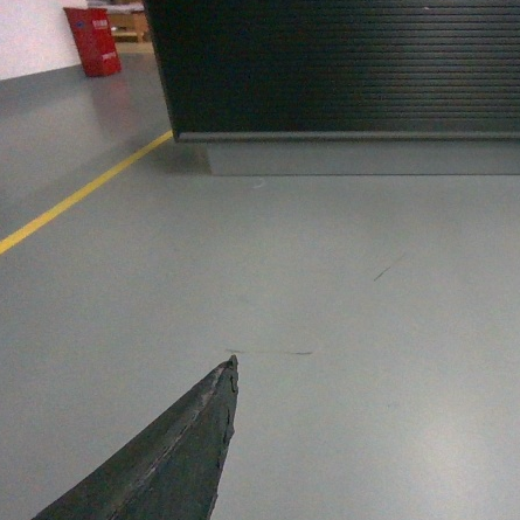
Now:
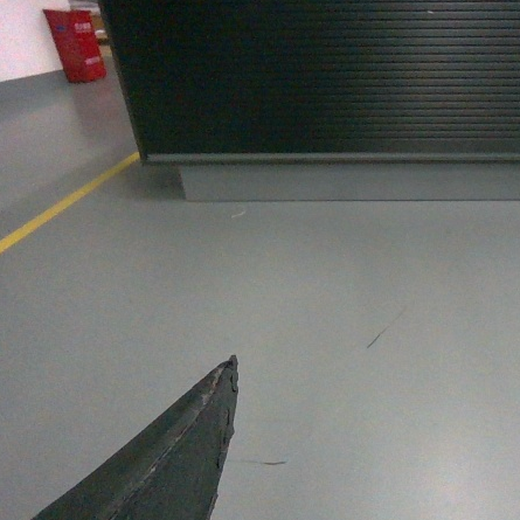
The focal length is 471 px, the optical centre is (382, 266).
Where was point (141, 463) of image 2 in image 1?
on the gripper
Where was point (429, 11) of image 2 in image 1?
[426, 7]
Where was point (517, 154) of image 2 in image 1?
[503, 133]
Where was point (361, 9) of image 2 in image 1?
[368, 6]
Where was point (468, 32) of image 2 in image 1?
[459, 25]
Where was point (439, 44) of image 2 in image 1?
[435, 36]
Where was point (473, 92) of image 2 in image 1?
[465, 78]
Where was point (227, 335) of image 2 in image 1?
[258, 275]
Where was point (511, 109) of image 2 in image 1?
[497, 93]
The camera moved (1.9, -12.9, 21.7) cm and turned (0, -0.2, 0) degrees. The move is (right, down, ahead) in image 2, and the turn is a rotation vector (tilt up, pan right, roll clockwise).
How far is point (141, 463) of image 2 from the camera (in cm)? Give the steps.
Same point in image 1: it moves with the camera, so can't triangulate
Estimated depth ≈ 7.1 cm
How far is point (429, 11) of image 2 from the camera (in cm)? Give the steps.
Same point in image 1: (426, 7)
Lens distortion: small
With the camera's turn undone = (426, 7) rotated by (0, 0.2, 0) degrees = (428, 7)
Shift in y = 7 - 11 = -4 px, too small to triangulate
Estimated depth ≈ 130.7 cm
